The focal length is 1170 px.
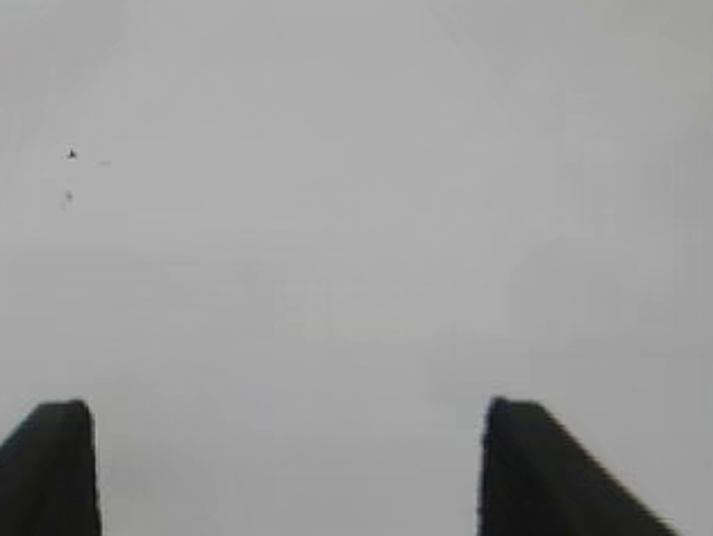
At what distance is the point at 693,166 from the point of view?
0.44 m

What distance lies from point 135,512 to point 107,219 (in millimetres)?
114

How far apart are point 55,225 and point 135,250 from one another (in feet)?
0.11

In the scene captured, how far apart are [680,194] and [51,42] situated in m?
0.26

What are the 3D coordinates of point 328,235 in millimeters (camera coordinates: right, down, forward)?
(-10, -12, 424)

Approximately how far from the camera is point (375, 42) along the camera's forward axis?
474mm

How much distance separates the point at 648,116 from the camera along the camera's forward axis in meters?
0.45

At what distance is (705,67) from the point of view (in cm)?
46.5

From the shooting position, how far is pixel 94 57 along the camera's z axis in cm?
47.2

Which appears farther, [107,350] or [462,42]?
[462,42]

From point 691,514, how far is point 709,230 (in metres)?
0.11

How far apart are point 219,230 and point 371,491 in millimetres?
113

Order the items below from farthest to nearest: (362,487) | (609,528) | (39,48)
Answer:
(39,48) → (362,487) → (609,528)

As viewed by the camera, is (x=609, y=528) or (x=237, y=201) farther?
(x=237, y=201)

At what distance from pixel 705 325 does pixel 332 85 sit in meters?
0.17

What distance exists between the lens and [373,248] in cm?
42.1

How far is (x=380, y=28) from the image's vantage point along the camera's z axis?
0.48 meters

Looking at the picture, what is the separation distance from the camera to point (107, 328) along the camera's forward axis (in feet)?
1.33

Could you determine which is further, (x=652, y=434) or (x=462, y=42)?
(x=462, y=42)

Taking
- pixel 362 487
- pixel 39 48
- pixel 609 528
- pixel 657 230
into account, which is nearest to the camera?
pixel 609 528

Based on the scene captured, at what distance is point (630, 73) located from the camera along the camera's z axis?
1.519 ft

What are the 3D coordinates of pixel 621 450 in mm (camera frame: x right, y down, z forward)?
(83, 57, 379)

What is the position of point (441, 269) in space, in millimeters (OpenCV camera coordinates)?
(30, 0, 416)
